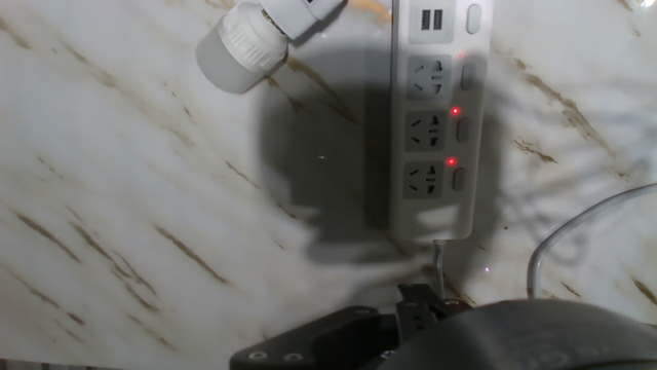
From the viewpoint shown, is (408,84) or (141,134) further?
(141,134)

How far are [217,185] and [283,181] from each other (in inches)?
2.37

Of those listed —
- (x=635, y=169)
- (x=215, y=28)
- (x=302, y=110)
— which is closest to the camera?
(x=215, y=28)

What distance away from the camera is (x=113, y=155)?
40.6cm

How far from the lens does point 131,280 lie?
1.478 feet

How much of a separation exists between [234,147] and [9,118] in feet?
0.618

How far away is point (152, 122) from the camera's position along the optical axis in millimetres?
397

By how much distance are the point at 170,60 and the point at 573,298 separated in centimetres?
44.0

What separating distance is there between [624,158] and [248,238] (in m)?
0.350

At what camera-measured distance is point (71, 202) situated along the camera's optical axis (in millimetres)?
421

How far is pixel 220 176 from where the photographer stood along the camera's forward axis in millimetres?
416

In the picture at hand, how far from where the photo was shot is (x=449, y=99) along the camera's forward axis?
366 millimetres

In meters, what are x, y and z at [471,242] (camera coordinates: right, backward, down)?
(0.131, -0.445, 0.053)

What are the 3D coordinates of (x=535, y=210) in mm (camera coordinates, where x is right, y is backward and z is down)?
(187, -435, 22)

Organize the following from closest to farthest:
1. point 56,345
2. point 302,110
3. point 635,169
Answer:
point 302,110 → point 635,169 → point 56,345

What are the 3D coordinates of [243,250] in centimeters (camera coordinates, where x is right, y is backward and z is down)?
(-8.7, -44.2, 6.0)

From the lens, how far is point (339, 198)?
0.426 meters

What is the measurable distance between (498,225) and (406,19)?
213mm

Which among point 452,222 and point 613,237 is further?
point 613,237

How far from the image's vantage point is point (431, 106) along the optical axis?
0.367m

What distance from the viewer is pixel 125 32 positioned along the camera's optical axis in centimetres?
37.1

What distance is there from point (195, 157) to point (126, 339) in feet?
0.696

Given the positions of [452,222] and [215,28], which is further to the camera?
[452,222]
